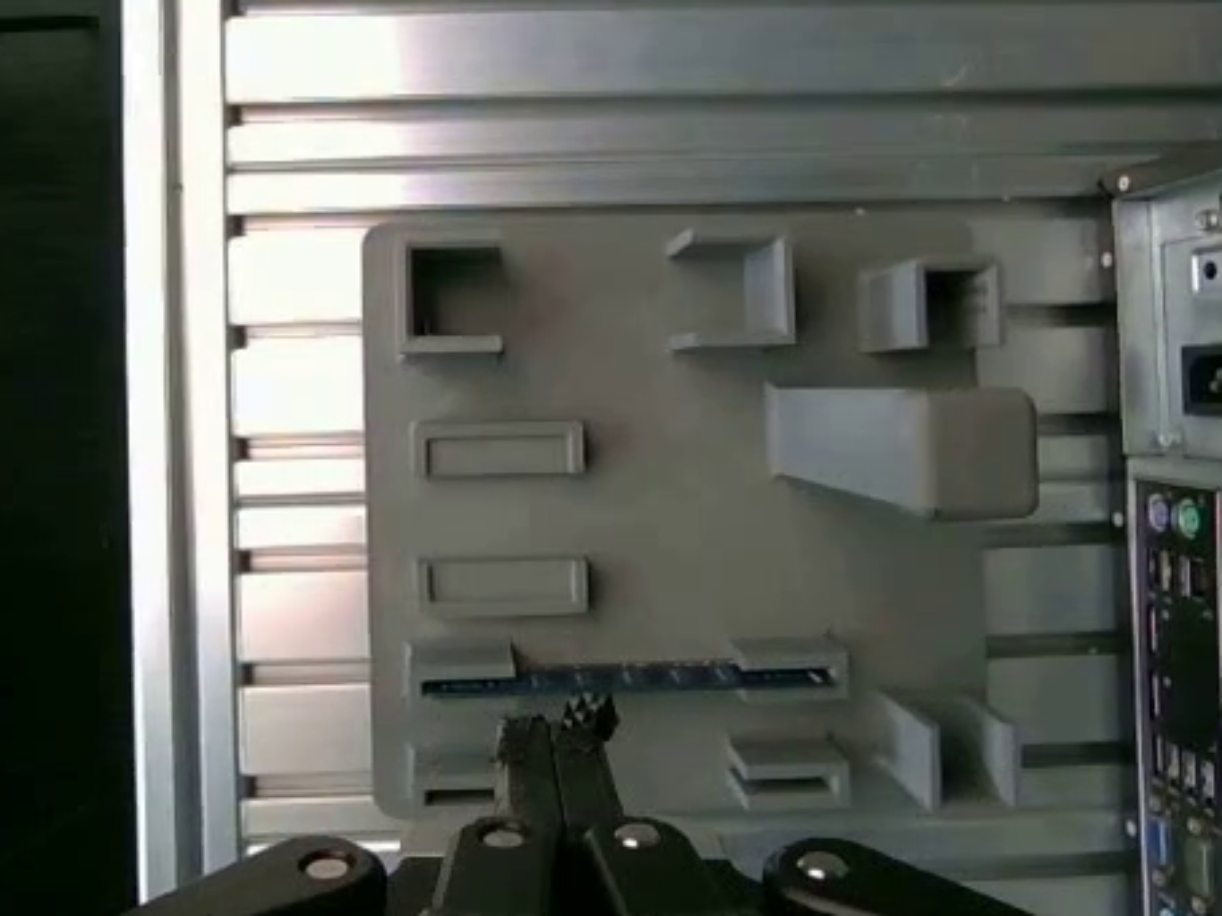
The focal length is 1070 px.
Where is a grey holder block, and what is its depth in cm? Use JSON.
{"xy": [949, 455], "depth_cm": 23.7}
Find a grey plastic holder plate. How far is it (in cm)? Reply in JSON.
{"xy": [602, 522], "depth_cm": 37.3}
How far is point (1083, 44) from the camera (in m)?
0.39
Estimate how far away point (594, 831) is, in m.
0.12
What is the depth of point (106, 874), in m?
1.18
